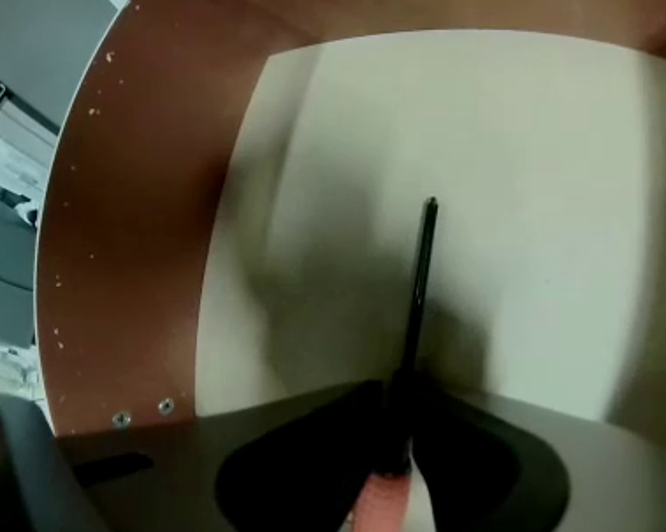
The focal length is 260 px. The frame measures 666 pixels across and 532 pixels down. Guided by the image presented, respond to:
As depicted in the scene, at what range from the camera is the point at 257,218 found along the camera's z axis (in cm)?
15.6

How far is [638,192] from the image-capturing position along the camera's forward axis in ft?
0.209

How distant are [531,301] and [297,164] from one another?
0.446 feet

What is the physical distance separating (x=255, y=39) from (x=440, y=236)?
0.562 ft

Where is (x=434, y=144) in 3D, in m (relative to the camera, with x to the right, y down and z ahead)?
(0.046, -0.057, 0.109)

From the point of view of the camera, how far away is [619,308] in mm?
69

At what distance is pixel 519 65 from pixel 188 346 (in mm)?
253

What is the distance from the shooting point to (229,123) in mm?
157

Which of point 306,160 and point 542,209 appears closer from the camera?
point 542,209

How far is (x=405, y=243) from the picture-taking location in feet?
0.377

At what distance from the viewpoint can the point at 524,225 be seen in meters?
0.090

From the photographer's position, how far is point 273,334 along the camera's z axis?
0.148m

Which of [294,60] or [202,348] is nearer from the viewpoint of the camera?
[294,60]

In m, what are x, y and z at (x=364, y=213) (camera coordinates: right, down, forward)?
(0.015, -0.025, 0.125)

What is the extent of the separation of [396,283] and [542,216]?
0.231ft

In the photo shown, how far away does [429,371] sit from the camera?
10.8 cm

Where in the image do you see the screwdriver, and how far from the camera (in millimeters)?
[396, 429], 107 millimeters

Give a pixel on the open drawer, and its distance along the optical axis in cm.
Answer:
(166, 183), 13.8 cm

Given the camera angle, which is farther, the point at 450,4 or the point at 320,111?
the point at 320,111
